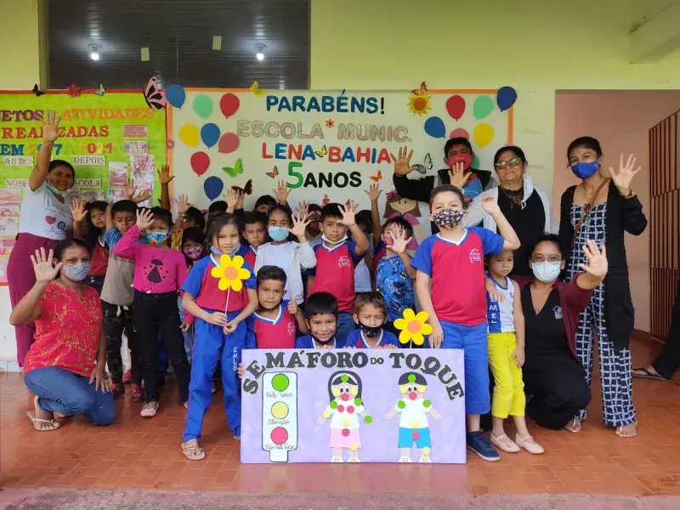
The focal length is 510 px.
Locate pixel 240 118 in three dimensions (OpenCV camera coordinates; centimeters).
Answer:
(-95, -130, 489)

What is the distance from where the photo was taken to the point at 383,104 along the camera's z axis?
484 centimetres

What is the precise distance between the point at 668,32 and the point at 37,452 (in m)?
5.65

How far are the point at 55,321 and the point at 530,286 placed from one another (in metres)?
3.33

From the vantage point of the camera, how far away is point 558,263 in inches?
135

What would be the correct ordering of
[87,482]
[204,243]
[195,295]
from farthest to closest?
[204,243] > [195,295] > [87,482]

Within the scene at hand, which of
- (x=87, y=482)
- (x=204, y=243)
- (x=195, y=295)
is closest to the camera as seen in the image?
(x=87, y=482)

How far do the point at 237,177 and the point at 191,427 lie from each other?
99.1 inches

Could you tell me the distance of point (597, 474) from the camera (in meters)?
2.89

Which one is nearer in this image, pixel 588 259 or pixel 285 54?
pixel 588 259

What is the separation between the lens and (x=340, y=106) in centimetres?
487

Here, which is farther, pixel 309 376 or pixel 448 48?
pixel 448 48

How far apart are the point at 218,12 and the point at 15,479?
4.25 meters

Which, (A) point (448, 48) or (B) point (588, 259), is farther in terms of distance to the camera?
(A) point (448, 48)

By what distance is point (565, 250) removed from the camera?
3.71 metres

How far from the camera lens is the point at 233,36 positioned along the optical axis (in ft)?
16.4

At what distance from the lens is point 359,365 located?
3.05 metres

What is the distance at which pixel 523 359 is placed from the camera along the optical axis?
338 cm

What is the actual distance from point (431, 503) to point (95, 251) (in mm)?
3497

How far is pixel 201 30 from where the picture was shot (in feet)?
16.4

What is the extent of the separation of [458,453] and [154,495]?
1693 millimetres

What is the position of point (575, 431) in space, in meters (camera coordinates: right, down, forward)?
(1.64, 1.22, 3.55)

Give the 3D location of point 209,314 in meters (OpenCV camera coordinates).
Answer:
(-0.81, 0.37, 3.20)
